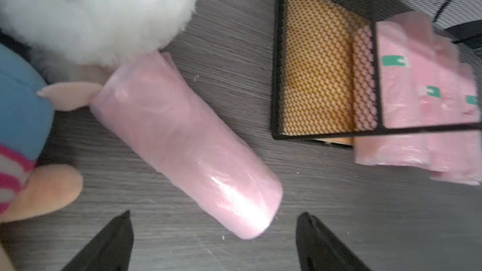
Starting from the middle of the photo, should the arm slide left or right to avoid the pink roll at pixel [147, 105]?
right

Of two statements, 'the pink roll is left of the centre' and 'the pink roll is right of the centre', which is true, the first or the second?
the first

